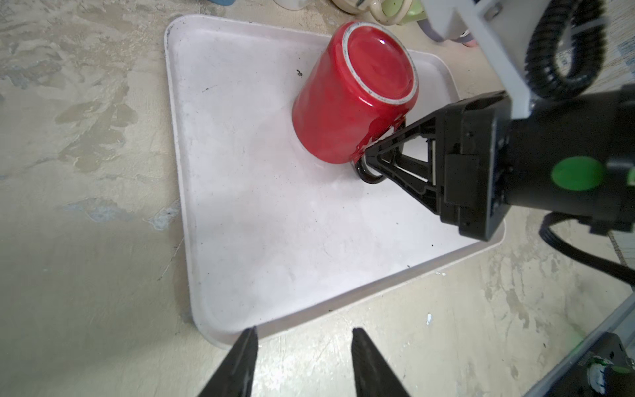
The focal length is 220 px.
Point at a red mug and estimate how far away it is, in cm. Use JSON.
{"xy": [343, 113], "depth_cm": 16.5}
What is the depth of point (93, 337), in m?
0.138
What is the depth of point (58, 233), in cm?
14.2
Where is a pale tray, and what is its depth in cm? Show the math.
Position in the image: (275, 223)
Endpoints: (255, 23), (360, 300)
Size in pixels = sqrt((360 - 255)**2 + (300 - 23)**2) = 296 px
Actual size ~ 26.0 cm
Distance = focal length * actual size / size in pixels = 220 * 26.0 / 296 = 19.3 cm
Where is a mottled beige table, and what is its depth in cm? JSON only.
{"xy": [86, 241], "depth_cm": 14.6}
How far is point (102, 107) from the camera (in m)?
0.164
